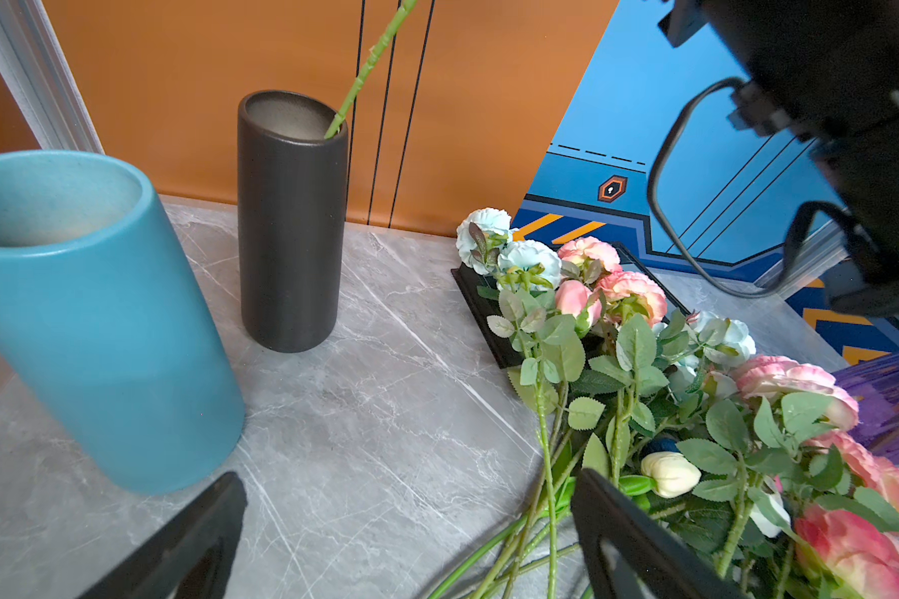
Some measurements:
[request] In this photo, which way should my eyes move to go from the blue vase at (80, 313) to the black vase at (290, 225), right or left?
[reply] Right.
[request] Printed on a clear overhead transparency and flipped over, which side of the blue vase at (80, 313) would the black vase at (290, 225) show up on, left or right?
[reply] Left.
